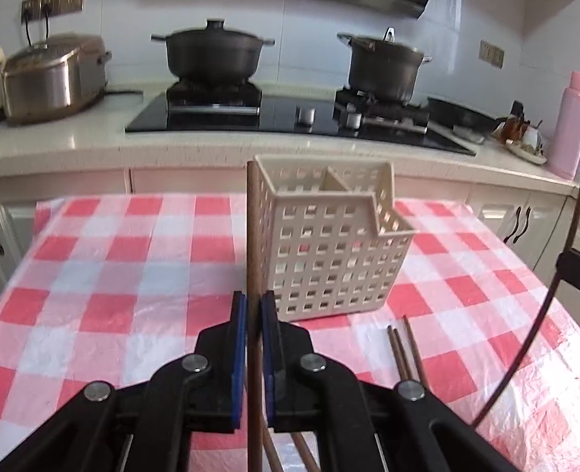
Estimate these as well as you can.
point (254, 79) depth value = 96.5 centimetres
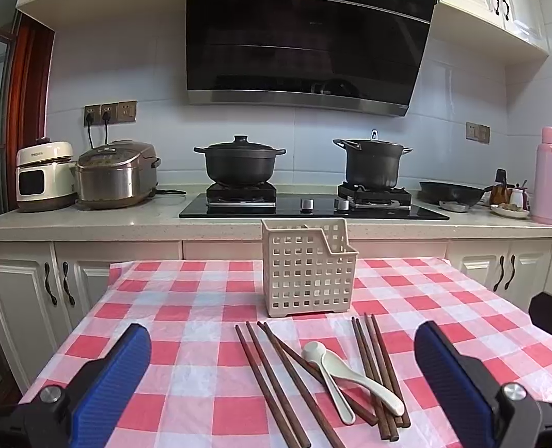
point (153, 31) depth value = 113.4 centimetres
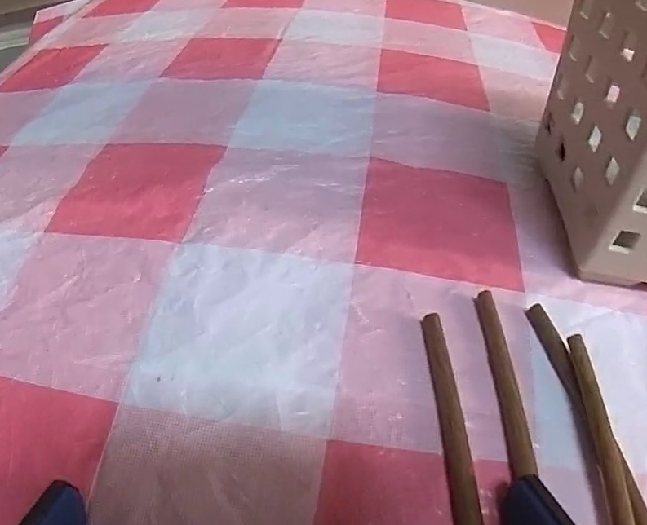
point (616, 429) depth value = 12.3 centimetres
